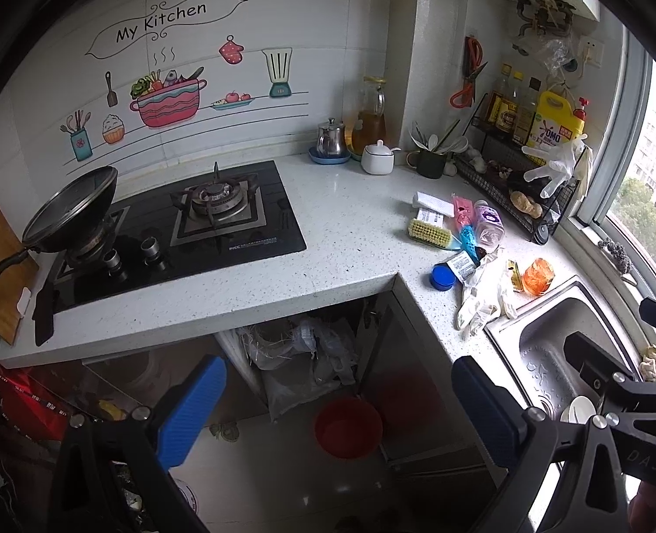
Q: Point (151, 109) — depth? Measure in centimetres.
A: approximately 53.3 centimeters
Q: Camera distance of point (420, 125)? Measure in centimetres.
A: approximately 68.0 centimeters
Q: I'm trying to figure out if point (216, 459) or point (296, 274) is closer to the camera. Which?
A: point (296, 274)
